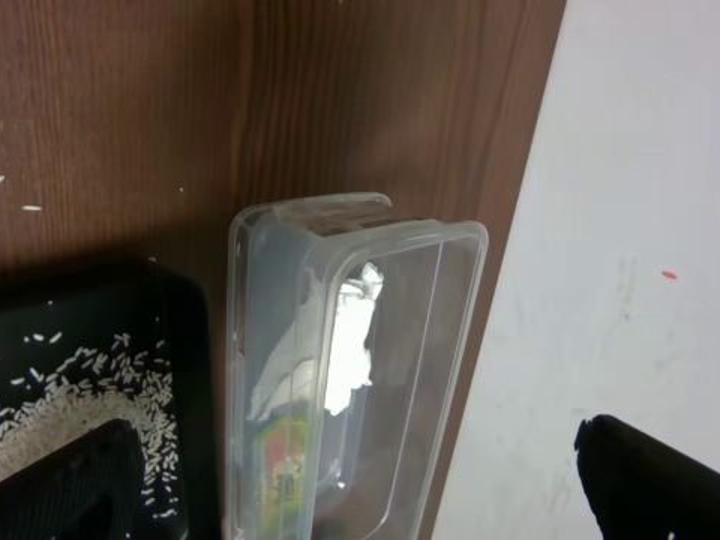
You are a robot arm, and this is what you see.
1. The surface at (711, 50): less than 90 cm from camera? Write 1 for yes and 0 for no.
1
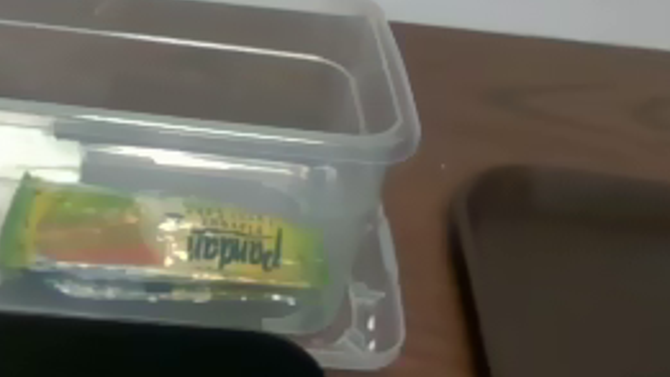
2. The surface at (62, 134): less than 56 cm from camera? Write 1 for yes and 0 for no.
1
